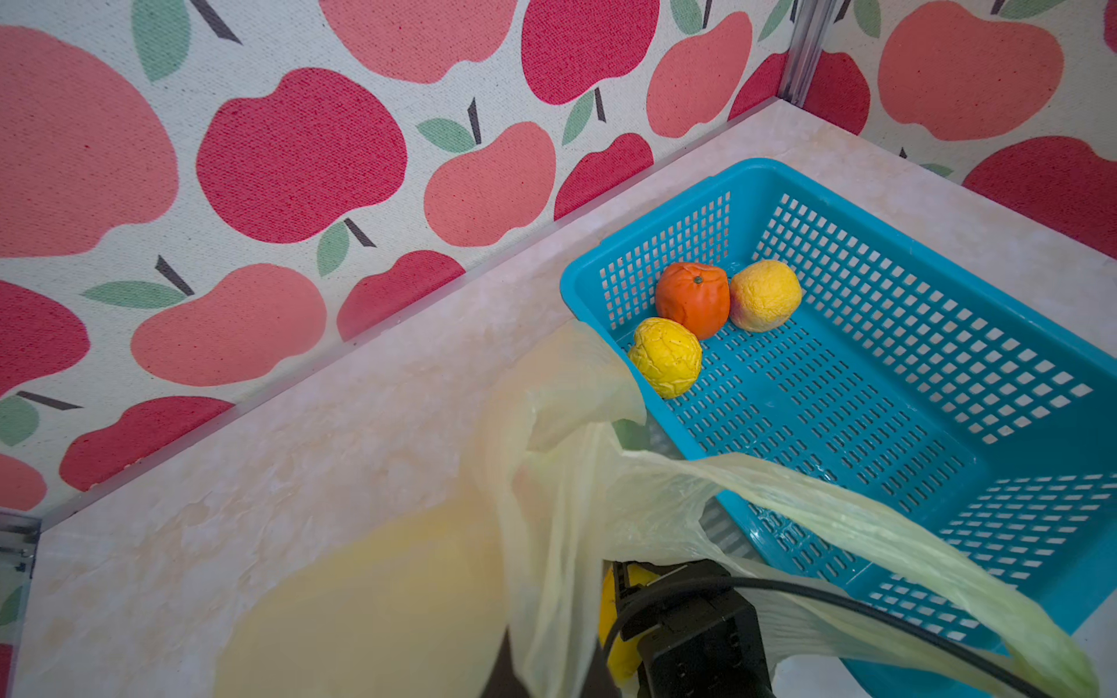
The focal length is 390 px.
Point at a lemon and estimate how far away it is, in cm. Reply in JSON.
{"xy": [665, 352], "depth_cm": 35.0}
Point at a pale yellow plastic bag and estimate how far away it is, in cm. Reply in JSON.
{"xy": [521, 554], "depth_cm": 9.5}
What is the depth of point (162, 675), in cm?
34.2
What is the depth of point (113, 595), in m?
0.384
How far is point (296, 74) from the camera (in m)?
0.340
